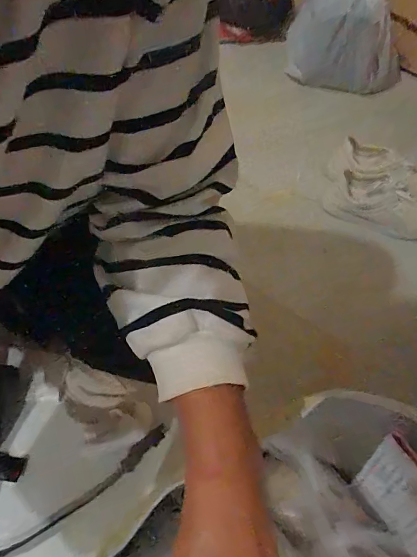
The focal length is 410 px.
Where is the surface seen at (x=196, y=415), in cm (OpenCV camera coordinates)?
(-0.8, 9.4, 28.2)

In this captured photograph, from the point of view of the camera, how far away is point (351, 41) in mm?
933

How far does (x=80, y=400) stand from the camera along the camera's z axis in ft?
2.08

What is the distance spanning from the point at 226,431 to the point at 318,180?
2.397 ft

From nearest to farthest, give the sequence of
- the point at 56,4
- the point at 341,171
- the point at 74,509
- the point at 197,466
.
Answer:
the point at 56,4 < the point at 197,466 < the point at 74,509 < the point at 341,171

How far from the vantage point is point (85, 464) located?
1.973 ft

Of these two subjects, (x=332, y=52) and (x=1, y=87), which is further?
(x=332, y=52)

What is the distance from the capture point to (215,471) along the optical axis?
0.841 ft

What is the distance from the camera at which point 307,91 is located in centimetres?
99.5

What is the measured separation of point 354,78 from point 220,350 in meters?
0.93

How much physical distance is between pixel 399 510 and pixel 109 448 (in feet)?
1.27

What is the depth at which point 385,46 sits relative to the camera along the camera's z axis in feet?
3.12

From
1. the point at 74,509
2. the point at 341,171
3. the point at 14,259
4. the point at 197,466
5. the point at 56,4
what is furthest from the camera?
the point at 341,171

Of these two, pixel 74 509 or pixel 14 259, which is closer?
pixel 14 259

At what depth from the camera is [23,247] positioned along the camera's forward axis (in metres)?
0.32

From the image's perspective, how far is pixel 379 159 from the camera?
854 mm

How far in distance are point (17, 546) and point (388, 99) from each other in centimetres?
120.3

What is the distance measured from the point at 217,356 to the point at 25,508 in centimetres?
46.2

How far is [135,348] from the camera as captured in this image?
32.3 cm

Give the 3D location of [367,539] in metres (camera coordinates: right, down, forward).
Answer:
(0.183, 0.300, 0.483)

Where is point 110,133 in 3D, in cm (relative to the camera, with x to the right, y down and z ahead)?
(-6.5, -9.5, 26.3)

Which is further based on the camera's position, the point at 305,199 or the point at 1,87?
the point at 305,199

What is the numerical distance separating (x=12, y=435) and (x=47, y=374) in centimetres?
9.8
